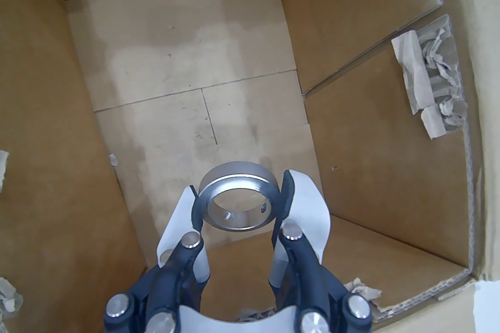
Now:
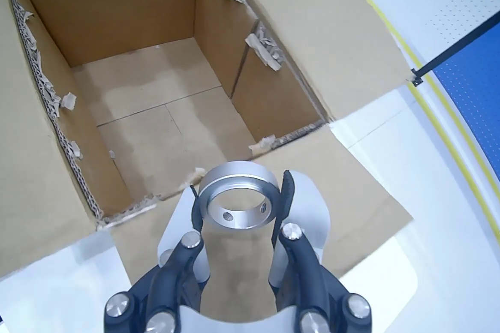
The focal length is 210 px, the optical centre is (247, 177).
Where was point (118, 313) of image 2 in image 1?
on the gripper
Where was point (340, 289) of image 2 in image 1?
on the gripper
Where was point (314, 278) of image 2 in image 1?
on the gripper
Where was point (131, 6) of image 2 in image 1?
out of view
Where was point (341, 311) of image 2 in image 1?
on the gripper
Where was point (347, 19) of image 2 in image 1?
out of view
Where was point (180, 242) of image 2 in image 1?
on the gripper
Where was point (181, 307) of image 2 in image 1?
on the gripper
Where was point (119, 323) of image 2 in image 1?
on the gripper
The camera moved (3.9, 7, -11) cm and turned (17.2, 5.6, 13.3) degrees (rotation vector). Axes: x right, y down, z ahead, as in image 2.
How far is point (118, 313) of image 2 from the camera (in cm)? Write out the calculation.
Match in image 1: it moves with the camera, so can't triangulate
Estimated depth ~ 6.6 cm
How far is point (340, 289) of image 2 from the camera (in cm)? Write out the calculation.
Match in image 1: it moves with the camera, so can't triangulate
Estimated depth ~ 7.4 cm
